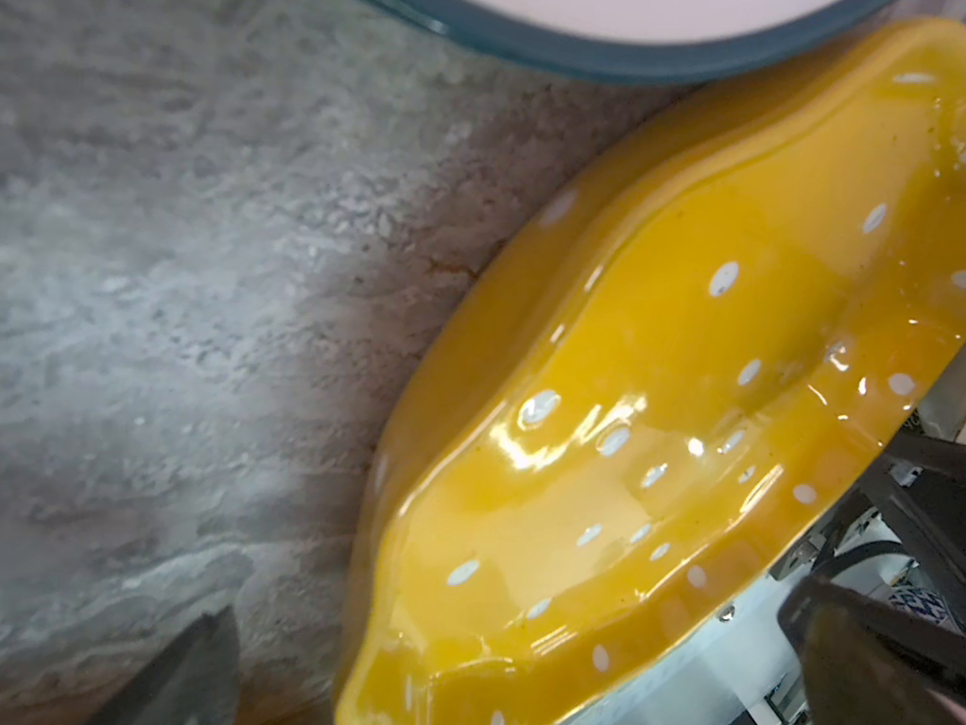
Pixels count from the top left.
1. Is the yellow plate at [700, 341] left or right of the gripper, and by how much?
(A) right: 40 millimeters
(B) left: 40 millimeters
(A) right: 40 millimeters
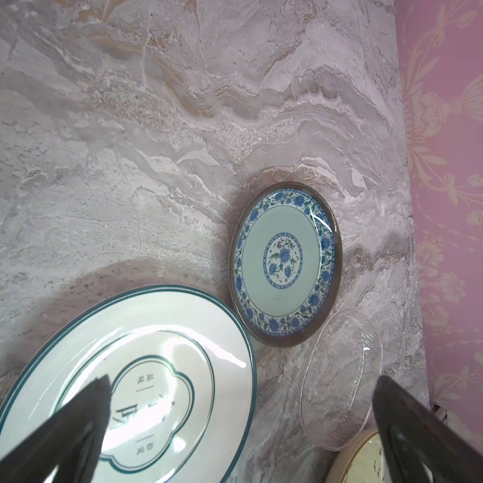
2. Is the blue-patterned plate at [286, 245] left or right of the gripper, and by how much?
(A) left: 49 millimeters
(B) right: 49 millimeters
(B) right: 49 millimeters
